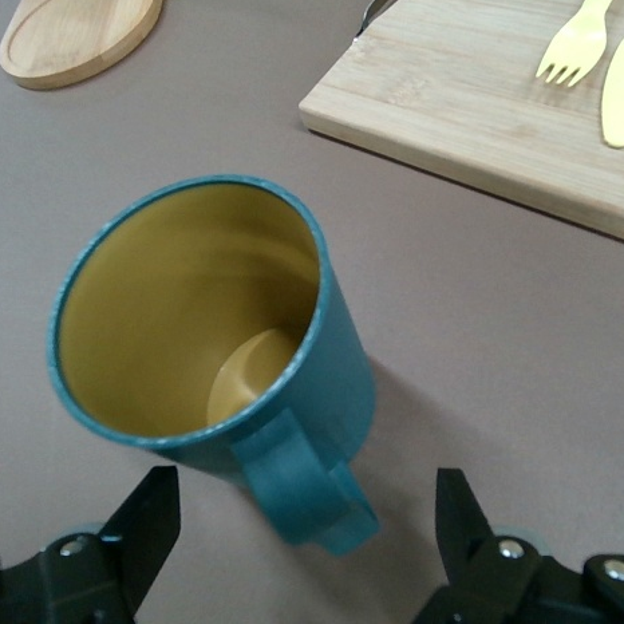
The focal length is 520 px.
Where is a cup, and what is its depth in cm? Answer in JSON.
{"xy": [205, 348], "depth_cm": 22.1}
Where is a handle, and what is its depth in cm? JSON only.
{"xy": [315, 504], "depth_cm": 12.3}
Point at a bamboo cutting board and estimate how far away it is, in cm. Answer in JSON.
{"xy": [434, 91], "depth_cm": 27.0}
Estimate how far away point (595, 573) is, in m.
0.099
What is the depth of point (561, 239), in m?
0.231
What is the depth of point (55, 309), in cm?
14.8
